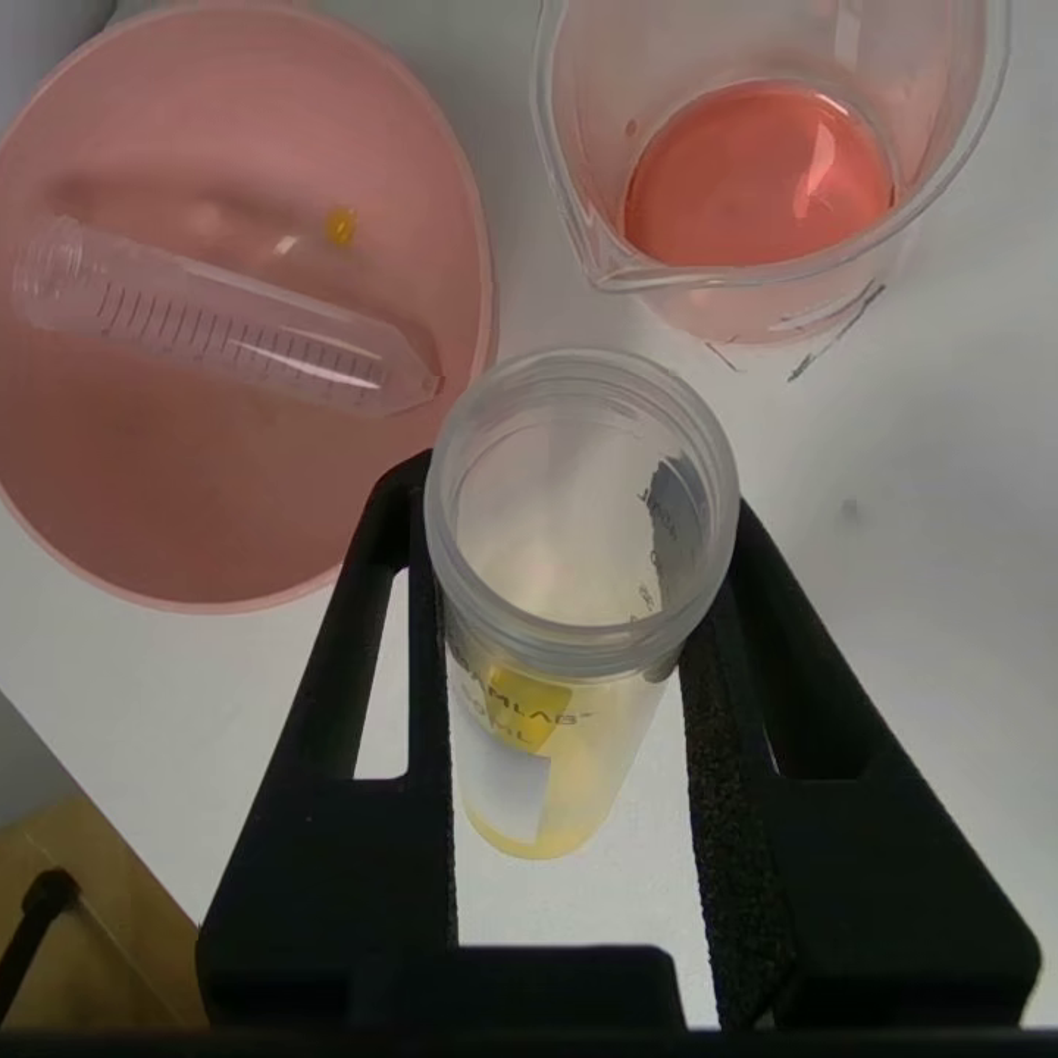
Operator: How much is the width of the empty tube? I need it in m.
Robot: Around 0.028 m.
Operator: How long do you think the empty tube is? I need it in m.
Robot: Around 0.119 m.
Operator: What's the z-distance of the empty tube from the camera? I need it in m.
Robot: Around 0.265 m.
